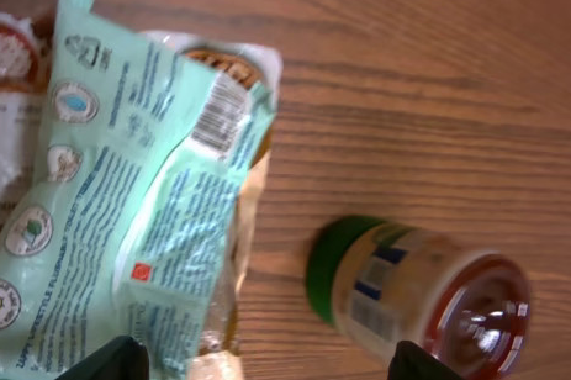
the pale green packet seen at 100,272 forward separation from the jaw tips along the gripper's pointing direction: 1.3 inches
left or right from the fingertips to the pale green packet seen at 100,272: Left
